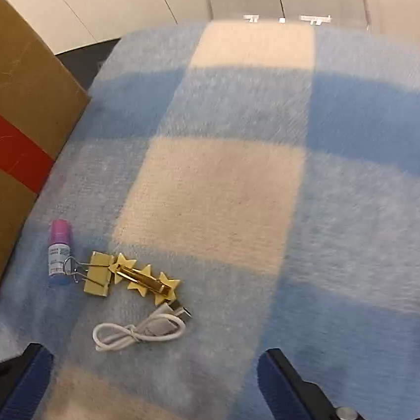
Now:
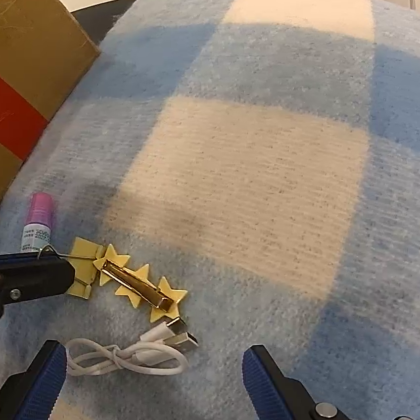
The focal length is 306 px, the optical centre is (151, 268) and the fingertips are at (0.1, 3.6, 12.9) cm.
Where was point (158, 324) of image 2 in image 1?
[161, 305]
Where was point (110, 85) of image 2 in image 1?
[103, 129]
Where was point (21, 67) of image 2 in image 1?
[30, 116]
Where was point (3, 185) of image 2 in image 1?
[23, 215]
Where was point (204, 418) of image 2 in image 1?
[201, 368]
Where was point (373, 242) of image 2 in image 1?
[310, 229]
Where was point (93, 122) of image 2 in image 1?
[94, 160]
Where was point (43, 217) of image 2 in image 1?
[64, 238]
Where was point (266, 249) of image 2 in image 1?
[232, 244]
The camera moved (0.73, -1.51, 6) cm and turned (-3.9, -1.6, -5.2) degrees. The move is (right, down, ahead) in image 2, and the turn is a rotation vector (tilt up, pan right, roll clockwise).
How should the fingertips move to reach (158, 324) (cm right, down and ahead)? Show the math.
Same point in image 1: (161, 305)
Lens distortion: small
Corrected for the turn = (161, 305) rotated by (3.9, 1.6, 5.2) degrees = (167, 285)
Shift in y = 285 - 324 = -39 px
Pixels from centre = 285 - 268 = 17 px
Depth = (focal length * move down - pixels from centre * move ahead) / shift = (306 * (-1.51) - 17 * 6) / (-39) = (-462.06 - 102) / (-39) = -564.06 / (-39) = 14.5 cm
Right of the camera = (x - centre x) * depth / focal length = (158 - 151) * 14.5 / 306 = 0.3 cm
Down from the camera = (y - centre y) * depth / focal length = (324 - 268) * 14.5 / 306 = 2.7 cm
From the fingertips = (right, down, depth) - fingertips = (0.3, 2.7, 14.5) - (0.1, 3.6, 12.9) = (0.2, -0.9, 1.6) cm
Between the fingers? no
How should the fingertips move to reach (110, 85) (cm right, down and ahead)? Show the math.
Same point in image 1: (103, 129)
Lens distortion: too large to triangulate
Depth by eye: about 21.9 cm
Right of the camera: about -3.4 cm
Down from the camera: about -15.1 cm
From the fingertips = (right, down, depth) - fingertips = (-3.4, -15.1, 21.9) - (0.1, 3.6, 12.9) = (-3.5, -18.7, 9.0) cm
Between the fingers? no
